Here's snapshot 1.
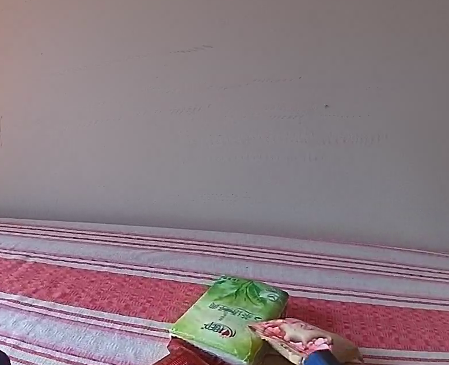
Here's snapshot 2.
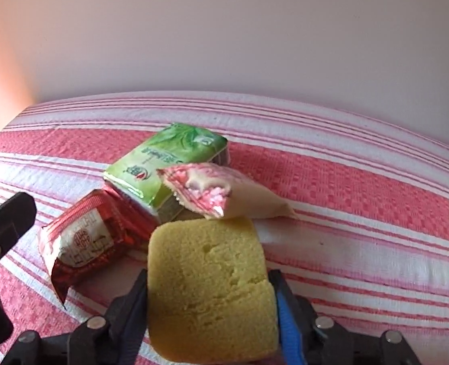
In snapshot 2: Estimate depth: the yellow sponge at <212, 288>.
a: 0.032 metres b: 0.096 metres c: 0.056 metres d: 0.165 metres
b: 0.096 metres
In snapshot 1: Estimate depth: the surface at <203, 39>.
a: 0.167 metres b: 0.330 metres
b: 0.330 metres
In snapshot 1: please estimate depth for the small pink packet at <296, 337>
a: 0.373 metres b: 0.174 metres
b: 0.174 metres
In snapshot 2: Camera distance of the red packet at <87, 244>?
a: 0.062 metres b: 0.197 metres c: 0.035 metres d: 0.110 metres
d: 0.110 metres
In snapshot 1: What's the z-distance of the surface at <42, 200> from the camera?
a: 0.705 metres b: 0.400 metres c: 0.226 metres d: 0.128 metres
b: 0.400 metres
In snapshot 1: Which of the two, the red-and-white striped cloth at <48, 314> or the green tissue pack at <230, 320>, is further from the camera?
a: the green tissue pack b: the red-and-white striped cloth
b: the red-and-white striped cloth
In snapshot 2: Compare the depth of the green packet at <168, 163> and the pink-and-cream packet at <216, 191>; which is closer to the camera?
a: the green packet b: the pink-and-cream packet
b: the pink-and-cream packet
